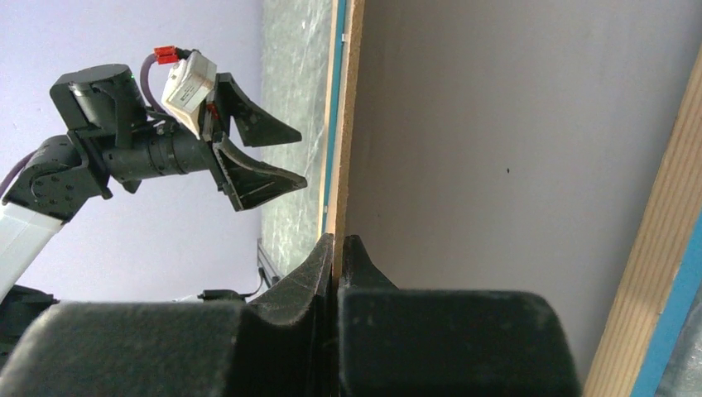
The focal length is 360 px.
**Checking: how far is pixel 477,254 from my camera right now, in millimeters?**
About 226 mm

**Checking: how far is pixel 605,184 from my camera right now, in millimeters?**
About 153 mm

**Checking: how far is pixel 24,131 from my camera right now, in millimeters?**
About 669 mm

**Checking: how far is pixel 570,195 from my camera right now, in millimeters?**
About 168 mm

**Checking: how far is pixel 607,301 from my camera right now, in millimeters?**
About 155 mm

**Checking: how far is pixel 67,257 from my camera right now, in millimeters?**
About 734 mm

